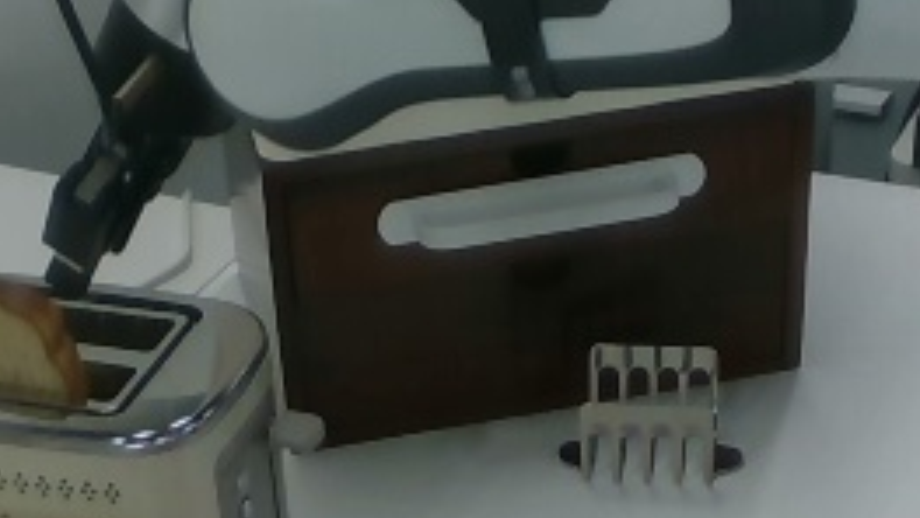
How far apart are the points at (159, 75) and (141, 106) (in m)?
0.02
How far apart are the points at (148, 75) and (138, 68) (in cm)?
0.6
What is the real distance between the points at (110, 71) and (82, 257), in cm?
9.4
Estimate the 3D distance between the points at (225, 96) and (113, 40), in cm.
17.3
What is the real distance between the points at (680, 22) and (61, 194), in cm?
35.6
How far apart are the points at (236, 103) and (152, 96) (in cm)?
16.4
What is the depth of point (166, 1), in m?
0.91
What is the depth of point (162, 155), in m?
1.00
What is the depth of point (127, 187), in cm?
100.3
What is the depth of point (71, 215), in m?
0.98
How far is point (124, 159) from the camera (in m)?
0.98
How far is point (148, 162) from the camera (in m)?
1.00
